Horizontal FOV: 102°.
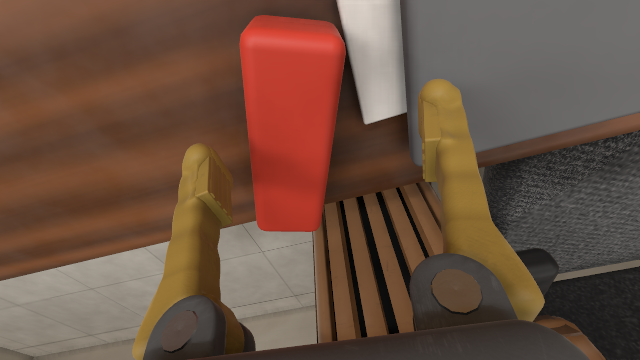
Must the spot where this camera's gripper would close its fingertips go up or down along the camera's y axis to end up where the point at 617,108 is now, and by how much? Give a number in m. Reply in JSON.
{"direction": "up", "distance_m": 0.023}

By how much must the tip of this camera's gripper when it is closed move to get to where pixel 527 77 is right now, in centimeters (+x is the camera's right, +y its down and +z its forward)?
(12.1, -3.6, 1.5)

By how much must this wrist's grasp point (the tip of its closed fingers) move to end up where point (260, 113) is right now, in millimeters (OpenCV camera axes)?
(-28, -12, 1)

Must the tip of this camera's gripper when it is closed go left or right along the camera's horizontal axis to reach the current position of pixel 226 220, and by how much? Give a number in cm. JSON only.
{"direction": "left", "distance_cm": 4.0}

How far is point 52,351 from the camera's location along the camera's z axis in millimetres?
2345

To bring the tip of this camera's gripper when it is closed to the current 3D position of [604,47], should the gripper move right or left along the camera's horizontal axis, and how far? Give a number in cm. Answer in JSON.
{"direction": "right", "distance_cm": 15.6}

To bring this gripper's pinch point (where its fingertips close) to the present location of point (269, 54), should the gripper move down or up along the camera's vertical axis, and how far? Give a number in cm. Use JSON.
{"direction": "up", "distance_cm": 3.4}

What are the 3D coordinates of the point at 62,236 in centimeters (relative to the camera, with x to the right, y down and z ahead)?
(-25.0, 5.5, 25.3)

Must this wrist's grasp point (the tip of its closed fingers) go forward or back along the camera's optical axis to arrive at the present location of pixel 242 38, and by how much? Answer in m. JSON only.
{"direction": "back", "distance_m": 0.019}

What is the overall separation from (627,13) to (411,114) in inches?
4.34

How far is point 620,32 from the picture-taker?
136 mm

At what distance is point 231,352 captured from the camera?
67 mm

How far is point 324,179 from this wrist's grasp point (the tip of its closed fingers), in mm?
42

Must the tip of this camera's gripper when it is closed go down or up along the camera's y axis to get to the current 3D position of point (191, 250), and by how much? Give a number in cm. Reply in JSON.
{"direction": "down", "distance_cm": 4.6}

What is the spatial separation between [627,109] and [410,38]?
0.156m

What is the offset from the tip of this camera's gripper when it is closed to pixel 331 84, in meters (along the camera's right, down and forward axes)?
(0.008, -0.025, -0.006)

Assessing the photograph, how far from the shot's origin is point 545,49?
0.457 ft

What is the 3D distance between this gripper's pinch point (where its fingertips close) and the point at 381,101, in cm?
6.5

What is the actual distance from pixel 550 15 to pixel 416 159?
99mm

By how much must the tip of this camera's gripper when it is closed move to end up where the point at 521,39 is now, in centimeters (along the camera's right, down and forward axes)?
(10.7, -5.1, 0.1)
